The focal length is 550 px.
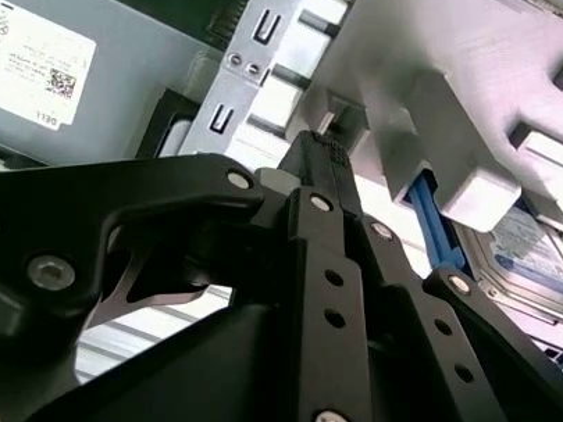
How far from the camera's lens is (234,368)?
7.7 centimetres

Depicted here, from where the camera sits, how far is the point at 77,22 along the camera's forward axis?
0.646ft

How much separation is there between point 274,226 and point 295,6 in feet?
0.31

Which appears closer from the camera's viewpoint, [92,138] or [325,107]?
[92,138]

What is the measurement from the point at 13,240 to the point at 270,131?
1.063ft

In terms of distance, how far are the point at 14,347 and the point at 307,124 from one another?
0.32 metres

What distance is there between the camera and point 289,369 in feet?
0.24

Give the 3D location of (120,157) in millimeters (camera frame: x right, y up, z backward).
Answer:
(-67, 22, -226)

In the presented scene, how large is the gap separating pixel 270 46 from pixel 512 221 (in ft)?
0.77

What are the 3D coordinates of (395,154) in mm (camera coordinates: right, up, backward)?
(81, 40, -391)

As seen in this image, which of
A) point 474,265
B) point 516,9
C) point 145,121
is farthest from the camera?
point 516,9

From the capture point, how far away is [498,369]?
0.347 feet

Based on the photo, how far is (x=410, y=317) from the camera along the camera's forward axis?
0.10m

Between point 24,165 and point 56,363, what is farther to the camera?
point 24,165

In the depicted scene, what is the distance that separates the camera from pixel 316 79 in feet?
1.20

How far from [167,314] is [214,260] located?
1.292ft

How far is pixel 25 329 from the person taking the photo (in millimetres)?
69

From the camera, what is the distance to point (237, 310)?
0.291 feet

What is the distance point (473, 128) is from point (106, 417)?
10.30 inches

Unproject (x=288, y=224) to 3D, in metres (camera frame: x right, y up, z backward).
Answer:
(0.001, -0.003, -0.113)

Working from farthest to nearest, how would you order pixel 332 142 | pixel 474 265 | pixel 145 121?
pixel 474 265 → pixel 145 121 → pixel 332 142

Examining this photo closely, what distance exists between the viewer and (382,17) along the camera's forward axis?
1.121 ft

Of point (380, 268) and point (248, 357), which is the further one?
point (380, 268)
